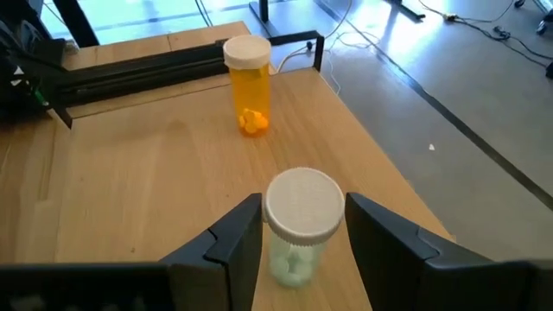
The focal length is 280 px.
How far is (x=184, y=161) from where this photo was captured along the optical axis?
17.8 centimetres

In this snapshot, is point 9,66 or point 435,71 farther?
point 435,71

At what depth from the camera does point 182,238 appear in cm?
14.6

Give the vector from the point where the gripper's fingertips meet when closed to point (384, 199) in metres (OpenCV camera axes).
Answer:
(0.049, 0.007, 0.053)

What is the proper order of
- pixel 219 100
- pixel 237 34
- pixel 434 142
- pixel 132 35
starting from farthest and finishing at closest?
pixel 132 35, pixel 434 142, pixel 237 34, pixel 219 100

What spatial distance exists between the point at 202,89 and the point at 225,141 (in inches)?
12.27

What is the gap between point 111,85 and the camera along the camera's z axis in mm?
443

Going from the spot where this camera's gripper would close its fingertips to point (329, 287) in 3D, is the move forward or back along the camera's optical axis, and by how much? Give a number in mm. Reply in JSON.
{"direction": "forward", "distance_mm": 23}

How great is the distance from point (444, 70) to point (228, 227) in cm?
233.8

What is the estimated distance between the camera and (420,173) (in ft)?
4.607

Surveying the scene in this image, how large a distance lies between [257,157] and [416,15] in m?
2.938

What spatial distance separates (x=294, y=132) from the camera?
19.6 centimetres

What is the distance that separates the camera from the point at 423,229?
0.075 meters

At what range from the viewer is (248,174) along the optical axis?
0.173 metres

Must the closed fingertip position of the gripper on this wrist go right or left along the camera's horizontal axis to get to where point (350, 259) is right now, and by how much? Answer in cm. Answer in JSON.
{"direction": "right", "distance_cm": 2.4}

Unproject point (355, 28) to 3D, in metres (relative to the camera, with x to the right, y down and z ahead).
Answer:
(0.625, -1.086, 2.382)

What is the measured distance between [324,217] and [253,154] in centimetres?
10.3

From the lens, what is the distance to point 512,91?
184.4 centimetres

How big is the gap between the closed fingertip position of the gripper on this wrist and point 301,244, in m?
0.024

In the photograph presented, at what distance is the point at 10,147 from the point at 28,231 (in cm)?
15.2

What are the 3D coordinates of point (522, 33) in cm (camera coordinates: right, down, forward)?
(203.8, -104.4, 235.7)

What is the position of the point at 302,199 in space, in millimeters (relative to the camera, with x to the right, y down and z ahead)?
(7, 14, 91)

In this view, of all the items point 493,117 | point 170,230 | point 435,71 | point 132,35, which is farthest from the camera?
point 132,35

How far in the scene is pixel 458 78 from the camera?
1.932 m

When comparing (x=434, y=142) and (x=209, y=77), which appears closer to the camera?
(x=209, y=77)

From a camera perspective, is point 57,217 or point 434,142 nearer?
point 57,217

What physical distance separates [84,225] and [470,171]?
5.424 feet
